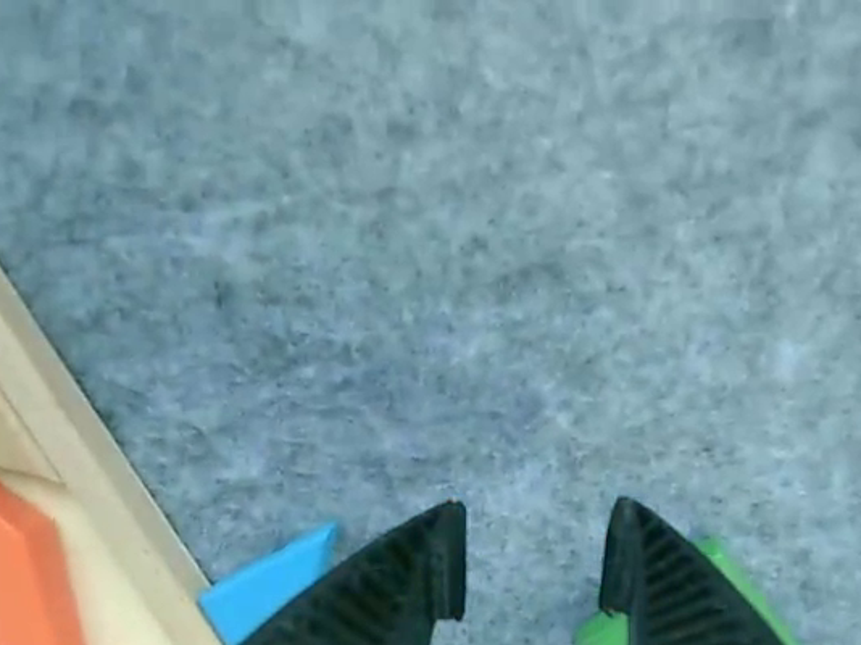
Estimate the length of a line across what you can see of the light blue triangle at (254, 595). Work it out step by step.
True span ~ 3.0 cm
Edge pixels: (212, 623), (333, 546)
Apparent span = sqrt((333 - 212)**2 + (623 - 546)**2) = 143 px
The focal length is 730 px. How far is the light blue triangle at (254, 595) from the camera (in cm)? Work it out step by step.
Distance from the camera = focal length * true span / apparent span = 730 * 3.0 / 143 = 15.3 cm
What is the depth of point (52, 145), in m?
0.149
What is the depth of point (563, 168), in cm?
13.8
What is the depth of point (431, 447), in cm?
15.0
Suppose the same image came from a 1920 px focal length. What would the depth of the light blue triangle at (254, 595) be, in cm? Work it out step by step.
Distance from the camera = focal length * true span / apparent span = 1920 * 3.0 / 143 = 40.3 cm
